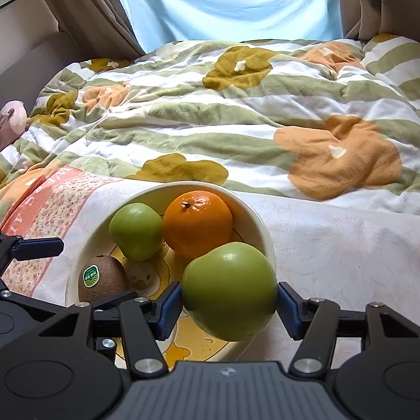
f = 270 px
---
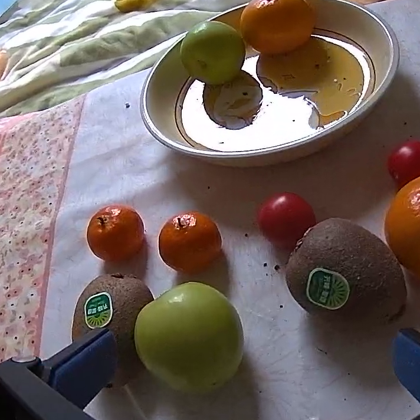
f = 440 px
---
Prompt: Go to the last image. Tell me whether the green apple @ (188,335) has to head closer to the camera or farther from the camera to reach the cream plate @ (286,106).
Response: farther

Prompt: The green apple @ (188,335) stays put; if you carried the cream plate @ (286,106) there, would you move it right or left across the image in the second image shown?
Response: left

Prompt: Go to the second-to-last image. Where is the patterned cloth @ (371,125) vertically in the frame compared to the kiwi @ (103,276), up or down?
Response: up

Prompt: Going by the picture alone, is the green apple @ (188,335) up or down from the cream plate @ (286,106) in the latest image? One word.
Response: down

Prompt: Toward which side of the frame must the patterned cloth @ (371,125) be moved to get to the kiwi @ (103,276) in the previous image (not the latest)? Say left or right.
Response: left

